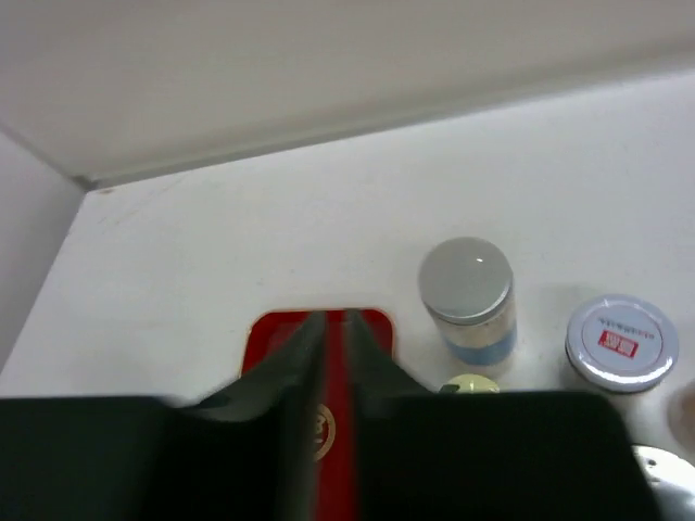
Which is at less depth: the spot at column 539, row 272 or the spot at column 42, row 117?
A: the spot at column 42, row 117 B: the spot at column 539, row 272
B: the spot at column 539, row 272
Range to the spot at column 55, row 377?
A: 37.8 inches B: 104.4 inches C: 22.7 inches D: 62.8 inches
C: 22.7 inches
Is the spot at column 109, row 153 nearer the camera than the shaker jars seen at column 466, row 280, or is it the reverse?
A: the spot at column 109, row 153 B: the shaker jars seen at column 466, row 280
B: the shaker jars seen at column 466, row 280
Would you say the spot at column 406, row 53 is behind the spot at column 168, row 231, depth-wise, from the camera's view?
A: No B: Yes
A: No
Work out how far the spot at column 491, row 353 is from the camera's viewpoint.
A: 12.5 inches B: 7.1 inches
A: 12.5 inches
What distance is there between the shaker jars seen at column 466, row 280 and the spot at column 491, row 353?
A: 3.3 inches B: 5.1 inches
A: 3.3 inches
The spot at column 55, row 377 and the spot at column 42, row 117: distance?
A: 10.5 inches B: 15.6 inches C: 7.1 inches D: 23.2 inches
B: 15.6 inches
